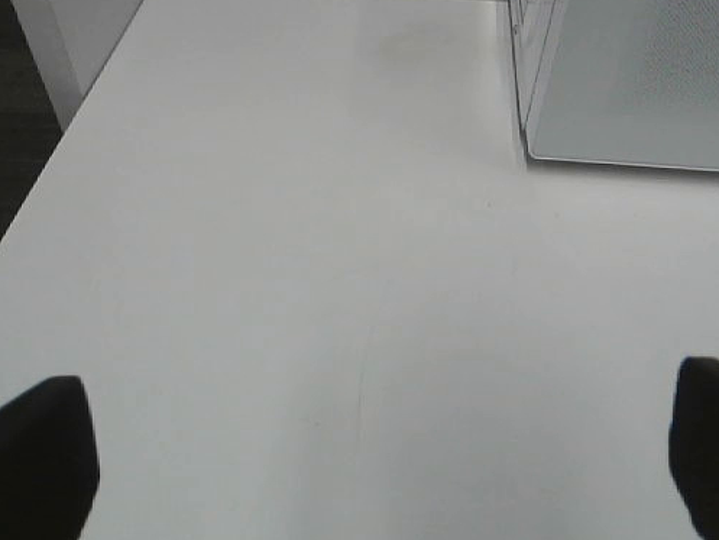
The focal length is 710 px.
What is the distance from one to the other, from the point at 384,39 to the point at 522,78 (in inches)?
6.18

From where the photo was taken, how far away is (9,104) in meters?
1.826

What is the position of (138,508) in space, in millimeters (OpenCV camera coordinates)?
(-110, 118, 368)

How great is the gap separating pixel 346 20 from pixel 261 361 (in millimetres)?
369

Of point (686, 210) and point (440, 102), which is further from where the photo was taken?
point (440, 102)

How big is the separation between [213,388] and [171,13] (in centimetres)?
40.3

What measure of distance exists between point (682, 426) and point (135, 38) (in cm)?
61.6

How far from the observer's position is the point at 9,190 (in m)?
1.631

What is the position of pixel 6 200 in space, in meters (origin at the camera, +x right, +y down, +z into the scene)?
(-0.783, -0.156, 1.612)

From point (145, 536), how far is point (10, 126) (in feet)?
5.484

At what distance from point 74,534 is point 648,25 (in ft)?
1.390

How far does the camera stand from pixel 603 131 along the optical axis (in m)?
0.492

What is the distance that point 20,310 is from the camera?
1.458ft

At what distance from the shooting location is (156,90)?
1.919 ft

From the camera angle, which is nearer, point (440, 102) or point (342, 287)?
point (342, 287)

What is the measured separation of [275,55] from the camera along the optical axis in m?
0.617

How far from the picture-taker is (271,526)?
36.3 cm

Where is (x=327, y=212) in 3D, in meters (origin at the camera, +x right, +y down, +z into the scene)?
(-0.022, -0.041, 0.499)

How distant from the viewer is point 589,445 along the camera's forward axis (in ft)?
1.280

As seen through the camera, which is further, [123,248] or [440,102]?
[440,102]

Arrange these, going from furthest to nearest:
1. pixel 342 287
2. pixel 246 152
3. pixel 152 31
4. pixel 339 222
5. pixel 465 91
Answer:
pixel 152 31, pixel 465 91, pixel 246 152, pixel 339 222, pixel 342 287

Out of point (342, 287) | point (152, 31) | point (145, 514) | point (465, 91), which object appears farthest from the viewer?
point (152, 31)

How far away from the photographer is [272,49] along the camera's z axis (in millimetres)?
624
